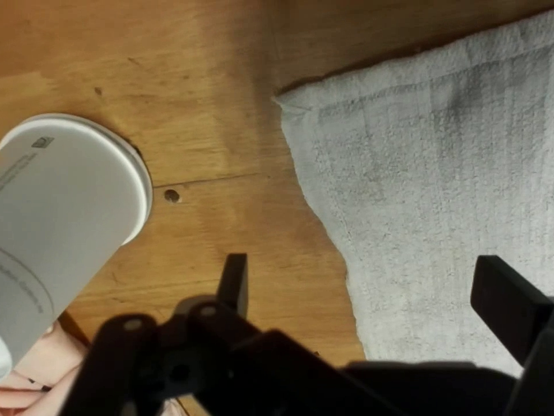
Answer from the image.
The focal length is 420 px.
From the lens, point (213, 162) is about 252 mm away.
The Euclidean distance from point (483, 341) to point (213, 162) measures 229 mm.
A string stretched from point (95, 296) to point (10, 210) would measure 156 mm.
Measured point to point, point (232, 132) and point (244, 130) are 8 mm apart.
Weighing point (325, 327) against point (244, 130) for camera distance, the nearer is point (244, 130).
Relative to point (10, 210), point (483, 341) is further back by 112 mm.
Between point (232, 132) and point (95, 296), the greater distance from the camera belongs to point (95, 296).
